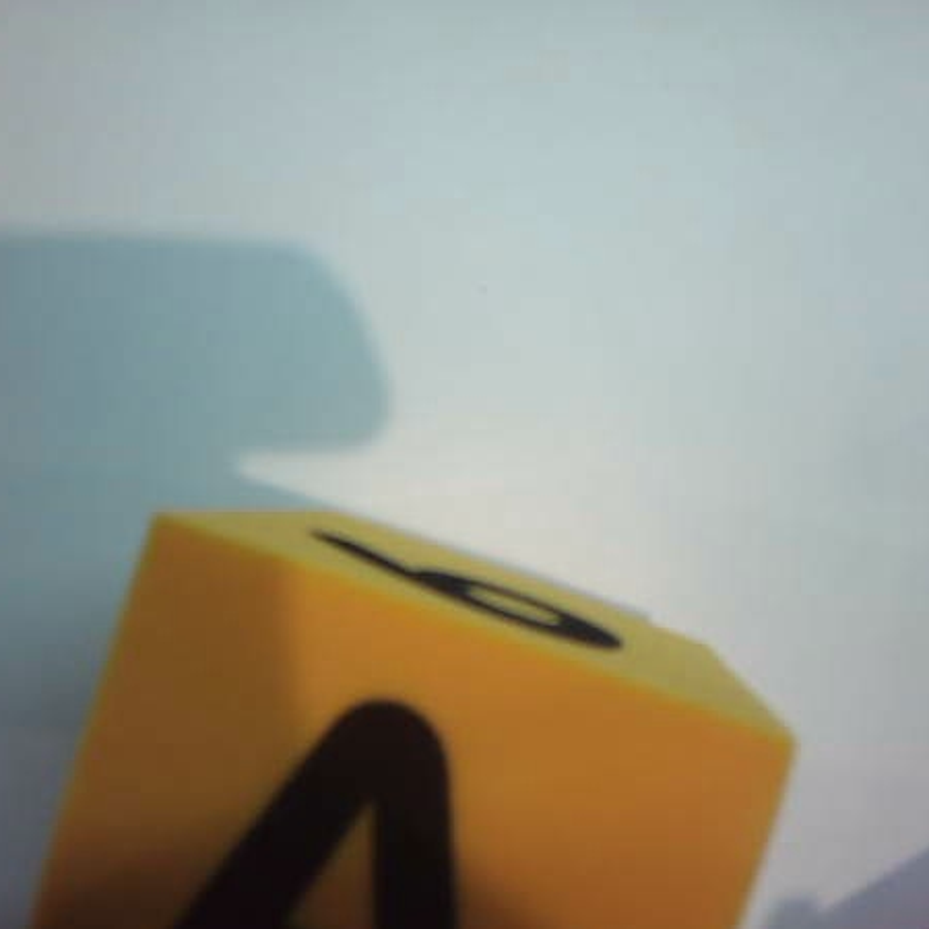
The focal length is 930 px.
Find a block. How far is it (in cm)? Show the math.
Pixel: (391, 762)
Opposite edges: (79, 751), (789, 751)
Apparent span = 789 - 79 = 710 px
Actual span ≈ 5.1 cm
Depth = focal length · actual span / apparent span = 930 · 5.1 / 710 = 6.7 cm
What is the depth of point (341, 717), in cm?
6.6
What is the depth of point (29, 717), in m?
0.114
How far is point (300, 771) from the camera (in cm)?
6.6
